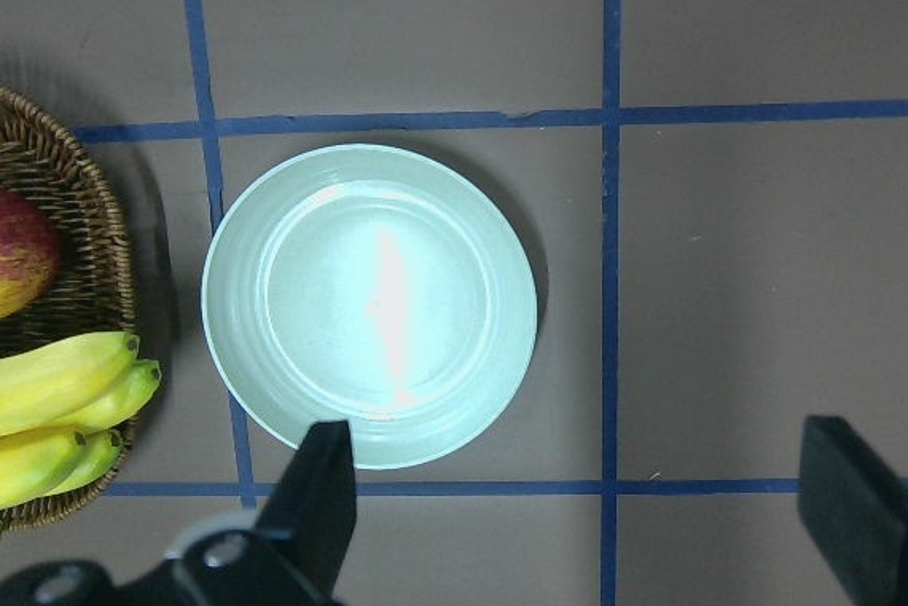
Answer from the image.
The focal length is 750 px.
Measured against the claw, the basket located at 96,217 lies left.
